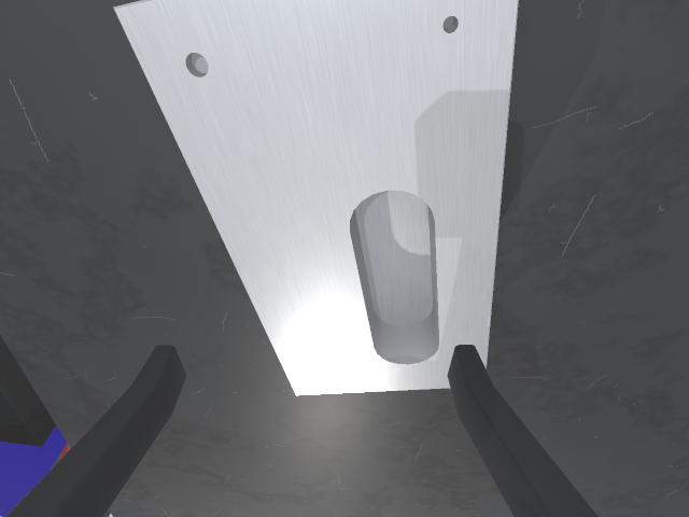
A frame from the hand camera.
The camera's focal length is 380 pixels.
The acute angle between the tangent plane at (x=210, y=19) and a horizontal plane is 0 degrees.
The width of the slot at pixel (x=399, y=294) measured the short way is 34 millimeters.
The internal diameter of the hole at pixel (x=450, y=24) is 4 millimeters.
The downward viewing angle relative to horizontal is 50 degrees.
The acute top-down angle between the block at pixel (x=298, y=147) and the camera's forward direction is 14 degrees.
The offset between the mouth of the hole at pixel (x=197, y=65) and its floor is 5 millimeters.
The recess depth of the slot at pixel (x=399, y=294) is 28 millimeters.
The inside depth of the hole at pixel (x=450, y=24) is 8 millimeters.
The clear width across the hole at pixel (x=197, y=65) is 7 millimeters.
